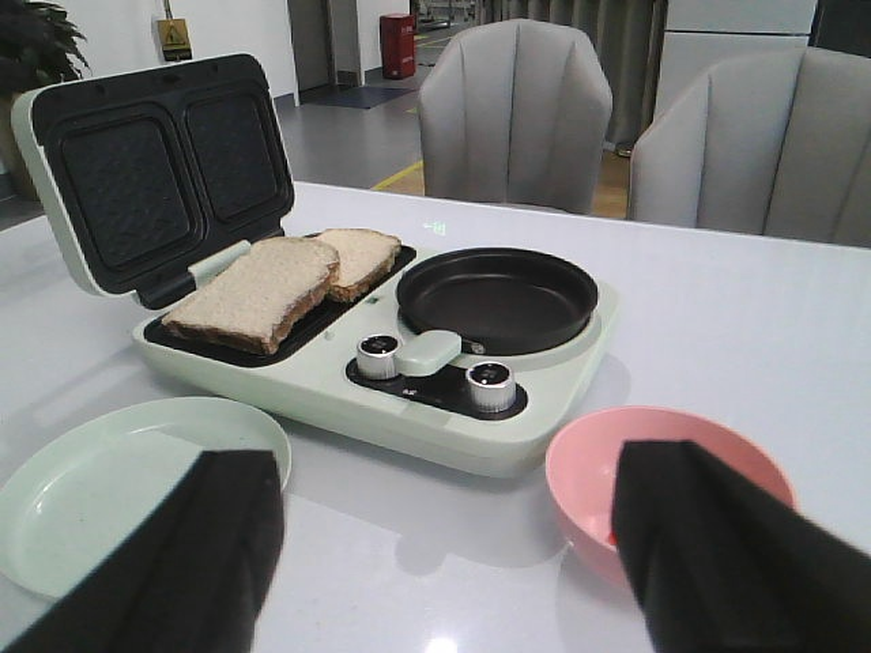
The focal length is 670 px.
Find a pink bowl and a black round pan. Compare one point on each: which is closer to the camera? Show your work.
Pink bowl: at (585, 449), depth ≈ 41.8 cm
Black round pan: at (512, 302), depth ≈ 57.3 cm
Comparison: 41.8 < 57.3
Answer: pink bowl
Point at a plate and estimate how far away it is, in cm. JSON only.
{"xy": [71, 504], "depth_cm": 44.5}
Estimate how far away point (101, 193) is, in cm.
53.0
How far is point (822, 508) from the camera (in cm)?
43.1
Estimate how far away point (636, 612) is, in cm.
36.8
